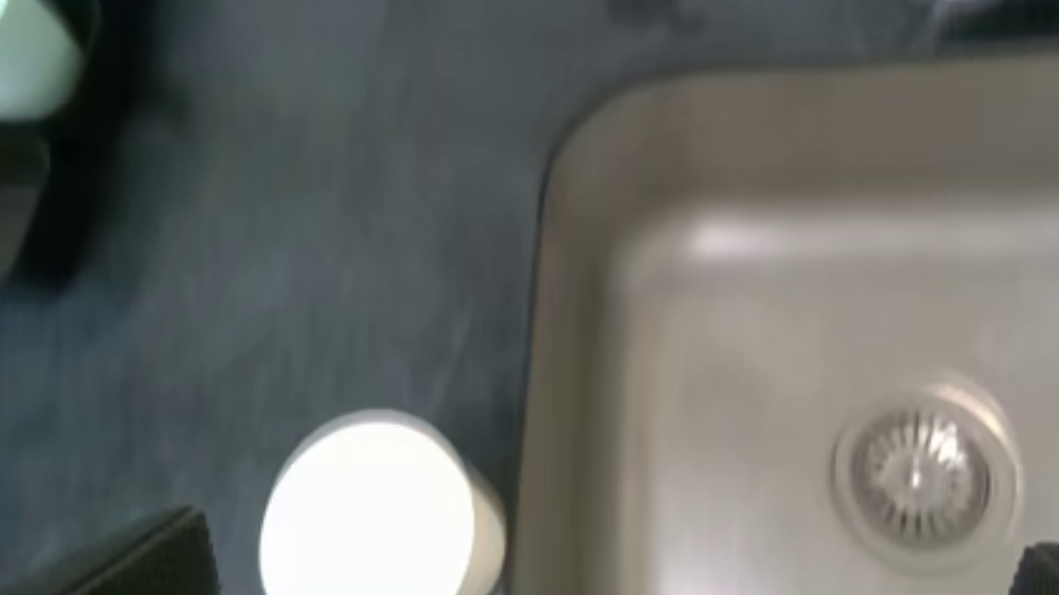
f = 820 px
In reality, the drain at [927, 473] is 4 inches wide.
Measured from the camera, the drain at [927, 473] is 20 inches away.
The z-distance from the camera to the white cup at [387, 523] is 11 inches.
